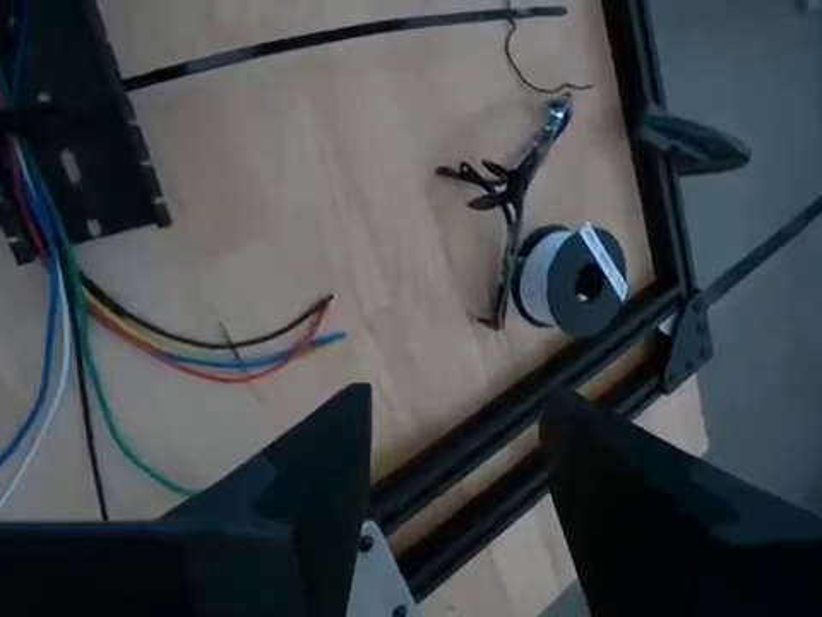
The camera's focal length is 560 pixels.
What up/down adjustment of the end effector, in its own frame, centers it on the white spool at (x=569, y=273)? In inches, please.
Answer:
1.6 inches down
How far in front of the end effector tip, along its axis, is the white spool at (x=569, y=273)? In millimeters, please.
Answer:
226 millimeters
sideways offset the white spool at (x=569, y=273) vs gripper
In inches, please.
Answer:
3.6 inches to the right
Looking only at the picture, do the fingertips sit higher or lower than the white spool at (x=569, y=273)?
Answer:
lower
